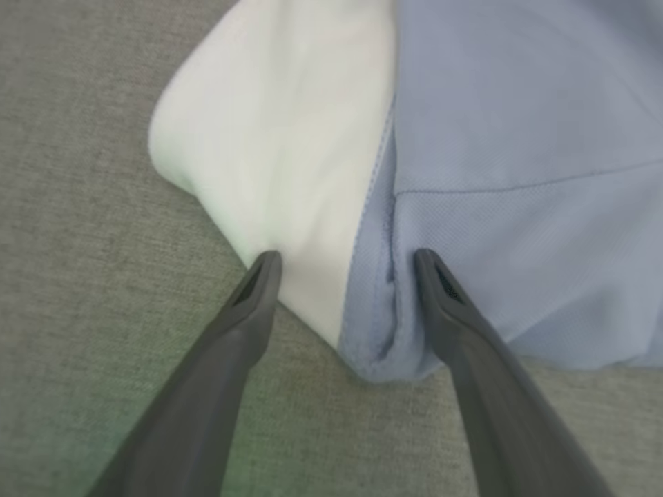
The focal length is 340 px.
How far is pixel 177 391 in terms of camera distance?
0.205ft

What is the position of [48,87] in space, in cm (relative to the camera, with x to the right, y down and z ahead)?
(-9.5, -5.4, 10.8)

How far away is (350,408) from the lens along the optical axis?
9.6 centimetres

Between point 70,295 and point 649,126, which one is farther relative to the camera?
point 649,126

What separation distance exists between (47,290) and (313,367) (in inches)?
3.10

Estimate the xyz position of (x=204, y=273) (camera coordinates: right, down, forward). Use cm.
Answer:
(-3.8, 0.7, 10.0)

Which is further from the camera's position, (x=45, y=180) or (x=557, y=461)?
(x=45, y=180)

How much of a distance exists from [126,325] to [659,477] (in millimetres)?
168

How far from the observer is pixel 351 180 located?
10.5 cm

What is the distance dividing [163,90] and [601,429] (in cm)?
17.8

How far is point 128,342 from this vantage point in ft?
0.31

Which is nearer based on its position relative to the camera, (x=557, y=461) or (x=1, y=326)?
(x=557, y=461)

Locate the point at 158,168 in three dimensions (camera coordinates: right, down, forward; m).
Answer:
(-0.054, -0.025, 0.104)

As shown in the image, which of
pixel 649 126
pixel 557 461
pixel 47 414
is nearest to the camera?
pixel 557 461

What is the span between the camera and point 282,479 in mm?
91

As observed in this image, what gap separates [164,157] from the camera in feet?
0.33

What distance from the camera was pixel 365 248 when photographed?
100 millimetres

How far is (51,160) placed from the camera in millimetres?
103

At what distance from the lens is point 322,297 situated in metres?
0.10

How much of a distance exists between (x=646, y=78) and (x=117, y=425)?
0.23 meters

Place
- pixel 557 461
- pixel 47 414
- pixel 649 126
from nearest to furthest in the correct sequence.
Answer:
pixel 557 461 < pixel 47 414 < pixel 649 126

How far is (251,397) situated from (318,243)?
0.154 feet

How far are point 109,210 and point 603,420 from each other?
0.540 feet
